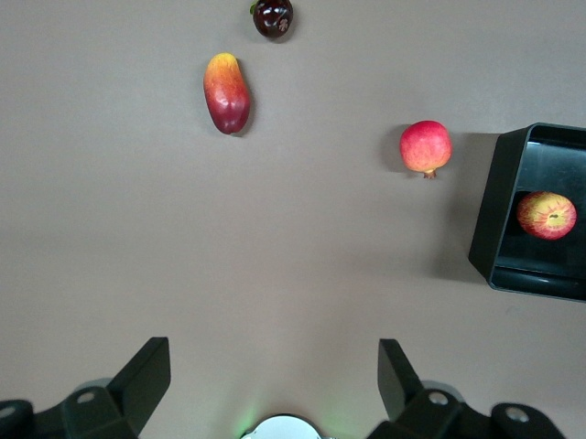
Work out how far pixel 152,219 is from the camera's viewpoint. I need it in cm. 64.1 cm
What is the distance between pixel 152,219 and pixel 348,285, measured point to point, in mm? 374 mm
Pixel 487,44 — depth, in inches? 21.4 in
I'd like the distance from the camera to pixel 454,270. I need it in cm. 62.1 cm
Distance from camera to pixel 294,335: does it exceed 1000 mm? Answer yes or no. no
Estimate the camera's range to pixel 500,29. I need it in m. 0.538 m
